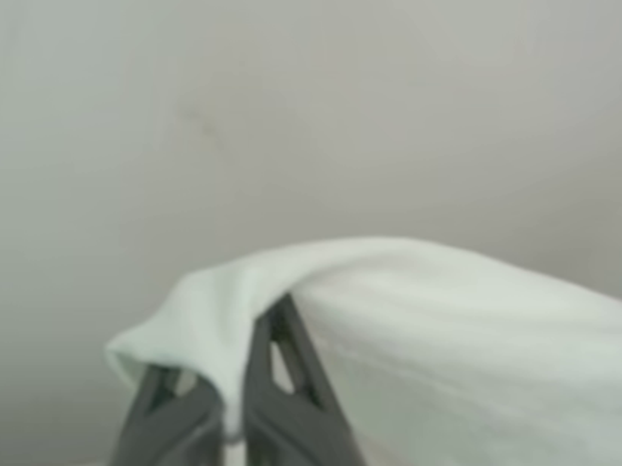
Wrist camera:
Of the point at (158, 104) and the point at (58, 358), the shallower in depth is the point at (158, 104).
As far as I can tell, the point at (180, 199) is 40.3 centimeters from the camera.
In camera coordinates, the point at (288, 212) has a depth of 44.1 centimeters.
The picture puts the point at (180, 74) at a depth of 36.0 centimeters.
